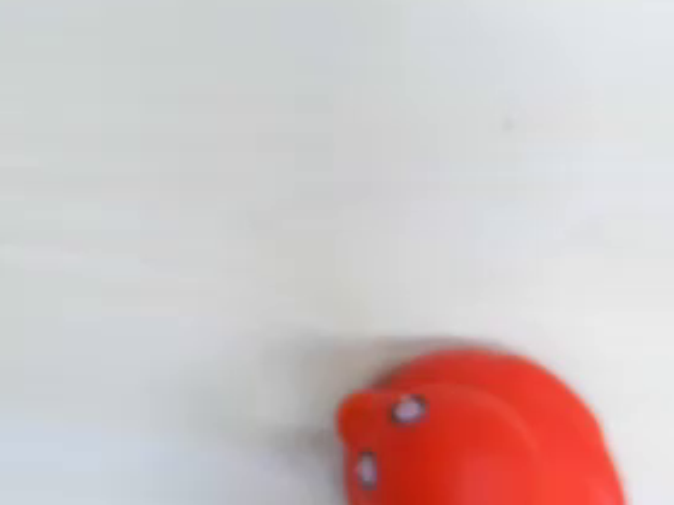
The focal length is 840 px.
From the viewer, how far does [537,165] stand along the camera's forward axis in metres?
0.204

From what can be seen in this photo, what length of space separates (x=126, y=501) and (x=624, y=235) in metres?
0.130

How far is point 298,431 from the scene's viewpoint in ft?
0.639

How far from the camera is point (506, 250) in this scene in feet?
0.658

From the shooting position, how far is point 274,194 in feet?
0.647

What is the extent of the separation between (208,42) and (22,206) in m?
0.057

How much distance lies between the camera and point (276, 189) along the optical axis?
0.647 feet

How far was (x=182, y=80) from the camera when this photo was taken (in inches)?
7.79

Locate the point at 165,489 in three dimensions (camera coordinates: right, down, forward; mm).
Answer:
(-40, 55, 190)

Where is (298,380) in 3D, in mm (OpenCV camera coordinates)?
(-9, 30, 196)

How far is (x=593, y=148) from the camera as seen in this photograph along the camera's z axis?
8.08 inches

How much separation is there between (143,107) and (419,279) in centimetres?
7.4

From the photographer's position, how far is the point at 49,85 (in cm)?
19.5

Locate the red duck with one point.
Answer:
(489, 482)
